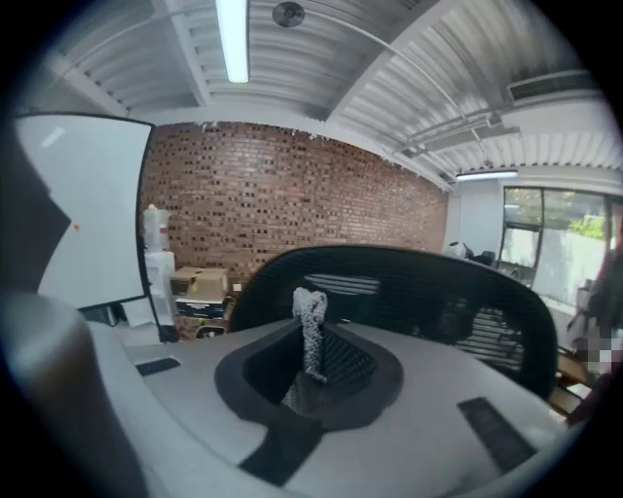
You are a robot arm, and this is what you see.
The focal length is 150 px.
Find which of the grey cloth @ 311,329 and point 415,147 lies farther from the camera. Answer in a sentence. Between the grey cloth @ 311,329 and point 415,147, the one lying at greater depth is point 415,147.
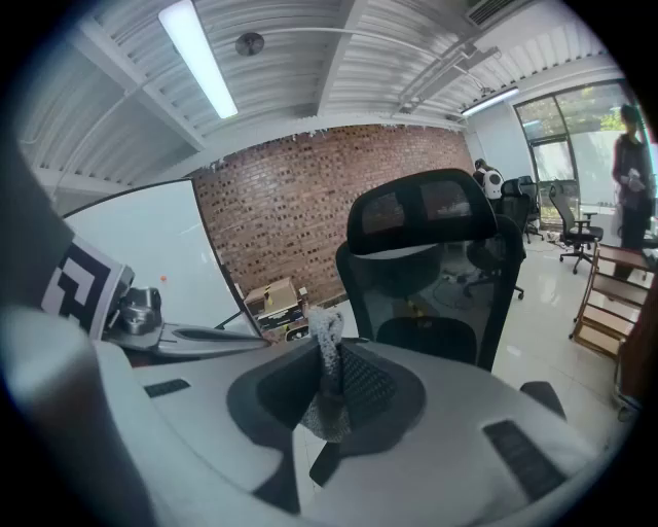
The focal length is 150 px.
Find which of point 395,249 and point 358,177 lies farther from the camera. Answer in a sentence. Between point 395,249 and point 358,177, the one lying at greater depth is point 358,177.
